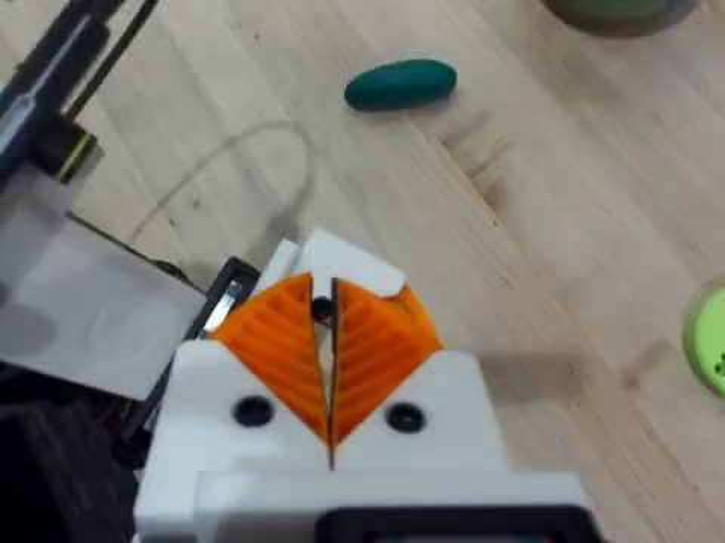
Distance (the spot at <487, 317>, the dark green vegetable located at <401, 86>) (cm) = 19.7
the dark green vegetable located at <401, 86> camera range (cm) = 44.6
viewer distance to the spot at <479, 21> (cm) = 47.9
